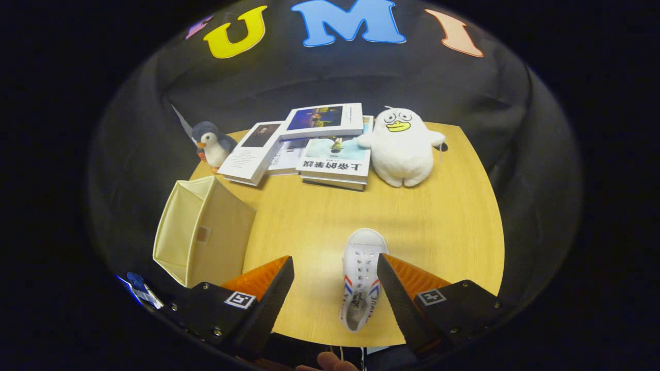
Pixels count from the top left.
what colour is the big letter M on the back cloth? The letter M is blue.
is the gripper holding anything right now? No, the jaws are open
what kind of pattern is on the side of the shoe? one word Stripes
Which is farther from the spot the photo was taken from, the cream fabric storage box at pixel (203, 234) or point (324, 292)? point (324, 292)
